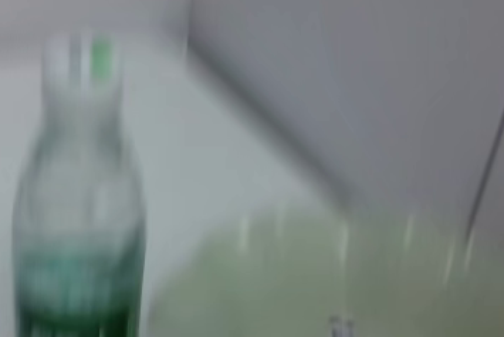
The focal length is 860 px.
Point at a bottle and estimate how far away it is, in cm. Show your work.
Location: (80, 245)
Edges: (13, 232), (145, 232)
Size in pixels = 145 - 13 = 132 px
True size ≈ 5.7 cm
Distance = focal length * true size / size in pixels = 860 * 5.7 / 132 = 37.1 cm
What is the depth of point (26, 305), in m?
0.39
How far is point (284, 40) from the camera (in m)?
0.65
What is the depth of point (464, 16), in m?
0.47
